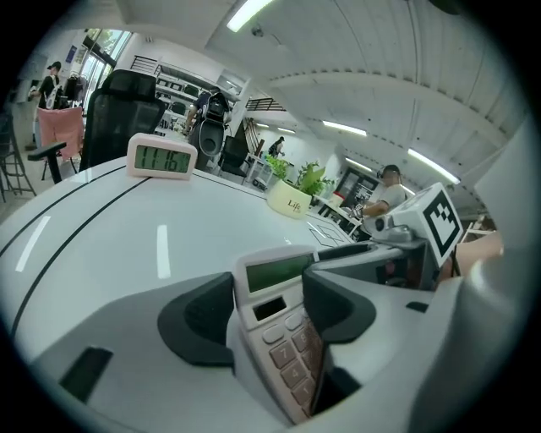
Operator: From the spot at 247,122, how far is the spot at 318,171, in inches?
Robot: The distance is about 248.5 in.
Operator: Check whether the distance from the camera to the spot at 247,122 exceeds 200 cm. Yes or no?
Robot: Yes
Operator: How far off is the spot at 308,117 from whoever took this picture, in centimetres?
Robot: Roughly 368.7 cm from the viewpoint.
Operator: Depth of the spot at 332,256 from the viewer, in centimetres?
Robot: Close to 12.5 cm.
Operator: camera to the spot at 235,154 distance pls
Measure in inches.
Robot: Looks like 89.0 in.
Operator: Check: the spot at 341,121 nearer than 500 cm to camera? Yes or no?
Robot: Yes
